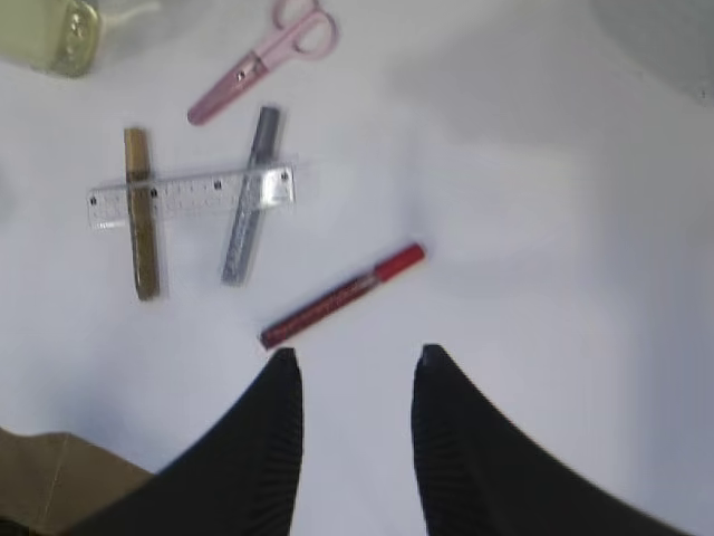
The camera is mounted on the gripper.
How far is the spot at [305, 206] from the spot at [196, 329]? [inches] 4.9in
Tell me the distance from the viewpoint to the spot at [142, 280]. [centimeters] 40.1cm
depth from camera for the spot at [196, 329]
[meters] 0.404m
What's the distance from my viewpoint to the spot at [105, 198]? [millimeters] 407mm
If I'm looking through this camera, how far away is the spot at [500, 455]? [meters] 0.077m
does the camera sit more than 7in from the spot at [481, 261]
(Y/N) Y
